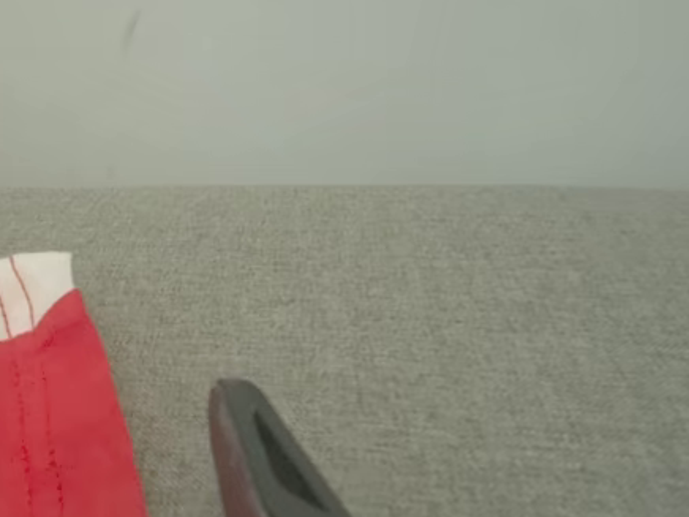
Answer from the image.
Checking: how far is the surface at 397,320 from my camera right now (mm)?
approx. 163 millimetres

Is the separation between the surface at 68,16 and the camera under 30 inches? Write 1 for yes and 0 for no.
1

